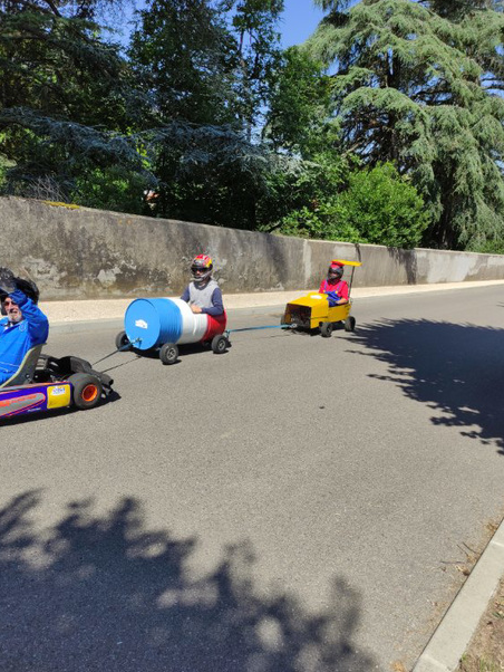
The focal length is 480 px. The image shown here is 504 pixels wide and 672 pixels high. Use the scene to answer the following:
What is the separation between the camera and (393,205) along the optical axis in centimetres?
2054

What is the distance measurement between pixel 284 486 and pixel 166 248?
940cm

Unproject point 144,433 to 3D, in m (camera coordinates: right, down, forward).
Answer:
(-1.06, 0.97, 4.69)

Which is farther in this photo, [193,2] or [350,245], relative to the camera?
[350,245]

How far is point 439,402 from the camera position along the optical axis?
6.35m

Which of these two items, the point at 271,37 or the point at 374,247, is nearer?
the point at 271,37

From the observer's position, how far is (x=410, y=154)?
24502mm

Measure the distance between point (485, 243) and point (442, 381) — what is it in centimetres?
2711

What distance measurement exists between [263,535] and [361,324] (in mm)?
9382

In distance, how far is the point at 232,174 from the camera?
1607 cm

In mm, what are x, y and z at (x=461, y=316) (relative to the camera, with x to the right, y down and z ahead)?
(6438, -597, 14767)

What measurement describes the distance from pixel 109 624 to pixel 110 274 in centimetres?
985

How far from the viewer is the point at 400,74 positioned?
992 inches

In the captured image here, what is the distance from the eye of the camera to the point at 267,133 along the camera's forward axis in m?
17.3

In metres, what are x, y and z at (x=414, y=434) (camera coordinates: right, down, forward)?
(1.78, 1.08, 5.23)

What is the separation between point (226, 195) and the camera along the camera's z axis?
17143 millimetres

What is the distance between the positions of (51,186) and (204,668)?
12.2m

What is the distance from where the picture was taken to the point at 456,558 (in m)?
3.13

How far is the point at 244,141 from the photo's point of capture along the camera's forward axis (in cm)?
1513

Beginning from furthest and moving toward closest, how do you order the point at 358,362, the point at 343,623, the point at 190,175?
the point at 190,175, the point at 358,362, the point at 343,623

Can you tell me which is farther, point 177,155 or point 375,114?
point 375,114

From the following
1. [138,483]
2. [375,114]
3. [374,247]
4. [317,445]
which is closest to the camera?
[138,483]

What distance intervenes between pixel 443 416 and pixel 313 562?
3464 mm
